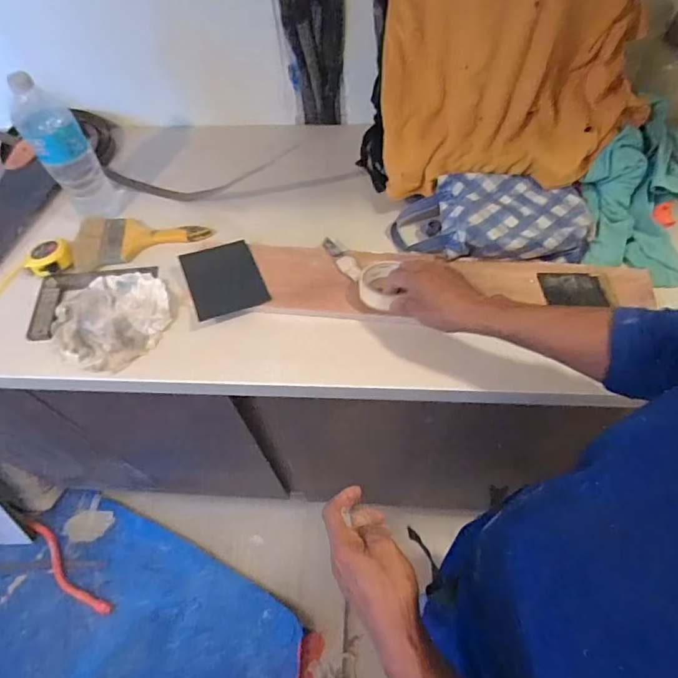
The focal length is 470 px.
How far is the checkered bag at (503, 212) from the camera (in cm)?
75.4
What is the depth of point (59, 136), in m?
0.73
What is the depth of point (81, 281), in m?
0.75
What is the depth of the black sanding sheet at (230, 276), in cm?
74.1
